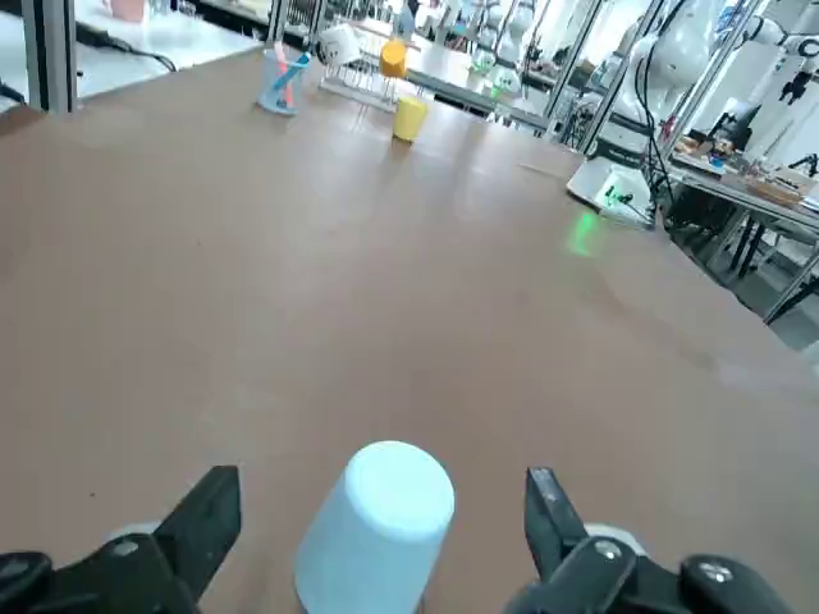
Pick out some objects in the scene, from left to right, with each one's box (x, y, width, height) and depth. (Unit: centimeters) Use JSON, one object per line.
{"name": "light blue cup", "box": [257, 49, 53, 66], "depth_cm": 99.6}
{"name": "light blue cup", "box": [294, 441, 160, 173], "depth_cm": 23.3}
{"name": "white mug", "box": [316, 23, 45, 44], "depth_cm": 125.4}
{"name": "yellow cup", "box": [393, 97, 36, 45], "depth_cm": 113.5}

